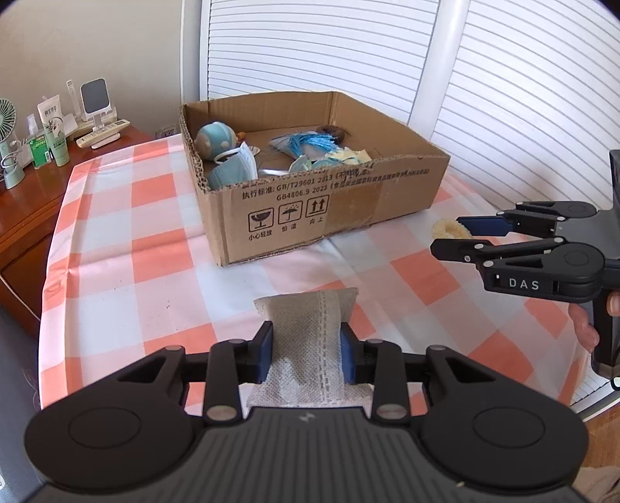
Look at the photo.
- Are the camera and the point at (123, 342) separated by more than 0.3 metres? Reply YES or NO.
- NO
